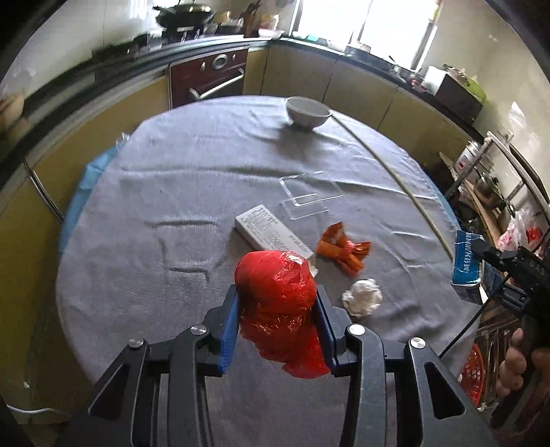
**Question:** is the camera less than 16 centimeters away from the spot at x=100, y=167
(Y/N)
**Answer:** N

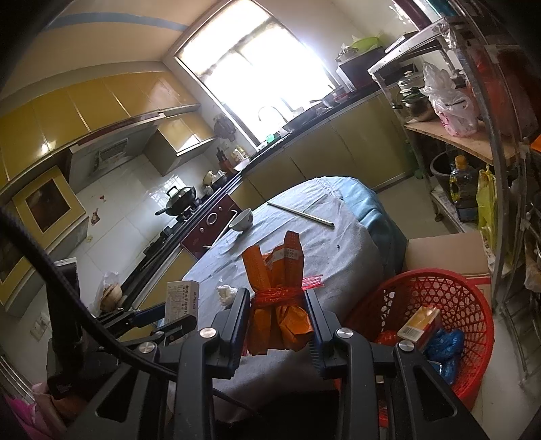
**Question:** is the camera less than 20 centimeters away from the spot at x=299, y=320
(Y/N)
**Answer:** Y

